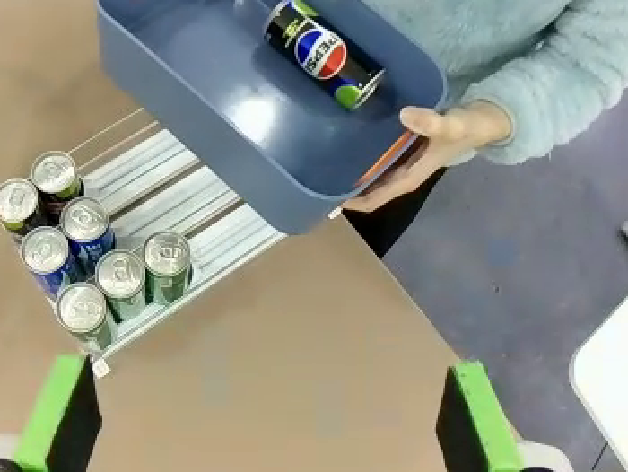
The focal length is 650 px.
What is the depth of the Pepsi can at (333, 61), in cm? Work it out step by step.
Physical size ≈ 12.5 cm
Endpoints: (273, 10), (371, 94)
Size in pixels = √((371 - 273)² + (94 - 10)²) = 129 px
Distance from the camera = focal length × physical size / size in pixels = 650 × 12.5 / 129 = 63.0 cm
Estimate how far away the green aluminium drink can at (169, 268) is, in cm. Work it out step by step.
Physical size ≈ 4.6 cm
Endpoints: (146, 268), (191, 268)
Size in pixels = 191 - 146 = 45 px
Distance from the camera = focal length × physical size / size in pixels = 650 × 4.6 / 45 = 66.4 cm
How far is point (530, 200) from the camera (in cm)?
194.6
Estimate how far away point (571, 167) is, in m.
2.010
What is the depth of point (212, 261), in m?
0.806
